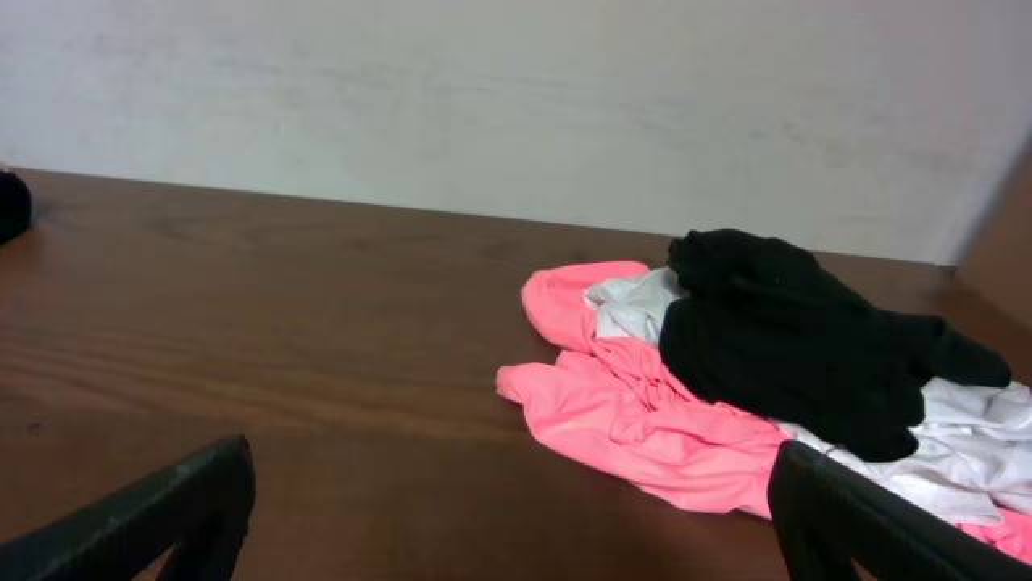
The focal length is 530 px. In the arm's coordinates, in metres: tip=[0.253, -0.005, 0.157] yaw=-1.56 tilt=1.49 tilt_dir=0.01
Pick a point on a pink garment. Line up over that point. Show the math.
Pink garment: at (615, 413)
Going straight down, the gripper lands: below the picture
Offset right in the picture ≈ 0.071 m
Offset up in the picture ≈ 0.181 m
Picture right, in the arm's axes = (cos(yaw), sin(yaw)) = (cos(-1.56), sin(-1.56)) = (0.011, -1.000)
Picture up, in the arm's axes = (-sin(yaw), cos(yaw)) = (1.000, 0.011)
Move = offset right * picture right + offset up * picture up = 0.071 * (0.011, -1.000) + 0.181 * (1.000, 0.011) = (0.182, -0.069) m
Goal = tip + move = (0.253, -0.005) + (0.182, -0.069) = (0.435, -0.074) m
Length of the move = sqrt(0.182^2 + (-0.069)^2) = 0.195 m
Already lined up (within 0.02 m)? 0.195 >= 0.02, so no
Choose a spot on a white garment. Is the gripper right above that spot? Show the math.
White garment: at (629, 300)
Going straight down, the gripper lands: below the picture
Offset right in the picture ≈ 0.098 m
Offset up in the picture ≈ 0.291 m
Picture right, in the arm's axes = (cos(yaw), sin(yaw)) = (cos(-1.56), sin(-1.56)) = (0.011, -1.000)
Picture up, in the arm's axes = (-sin(yaw), cos(yaw)) = (1.000, 0.011)
Move = offset right * picture right + offset up * picture up = 0.098 * (0.011, -1.000) + 0.291 * (1.000, 0.011) = (0.292, -0.095) m
Goal = tip + move = (0.253, -0.005) + (0.292, -0.095) = (0.545, -0.100) m
Length of the move = sqrt(0.292^2 + (-0.095)^2) = 0.307 m
Lined up (within 0.02 m)? 0.307 >= 0.02, so no
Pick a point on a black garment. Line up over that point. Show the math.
Black garment: at (779, 346)
Going straight down, the gripper lands: below the picture
Offset right in the picture ≈ 0.168 m
Offset up in the picture ≈ 0.197 m
Picture right, in the arm's axes = (cos(yaw), sin(yaw)) = (cos(-1.56), sin(-1.56)) = (0.011, -1.000)
Picture up, in the arm's axes = (-sin(yaw), cos(yaw)) = (1.000, 0.011)
Move = offset right * picture right + offset up * picture up = 0.168 * (0.011, -1.000) + 0.197 * (1.000, 0.011) = (0.199, -0.166) m
Goal = tip + move = (0.253, -0.005) + (0.199, -0.166) = (0.452, -0.171) m
Length of the move = sqrt(0.199^2 + (-0.166)^2) = 0.259 m
Already lined up (within 0.02 m)? 0.259 >= 0.02, so no
